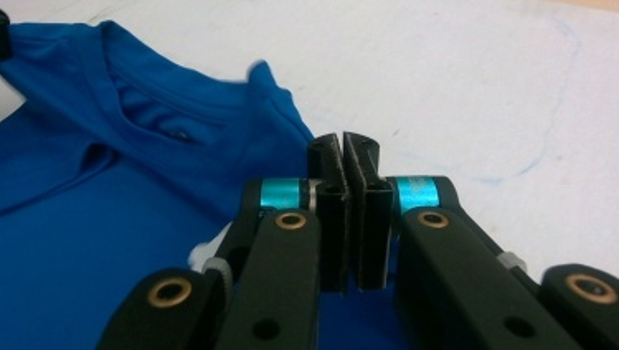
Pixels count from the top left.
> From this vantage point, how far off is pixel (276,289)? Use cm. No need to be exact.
It's roughly 6 cm from the lens.
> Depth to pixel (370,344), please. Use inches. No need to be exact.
The camera is 6 in from pixel (370,344).
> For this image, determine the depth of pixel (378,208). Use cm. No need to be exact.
Its depth is about 8 cm.
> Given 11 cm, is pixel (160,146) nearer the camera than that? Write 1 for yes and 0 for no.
0
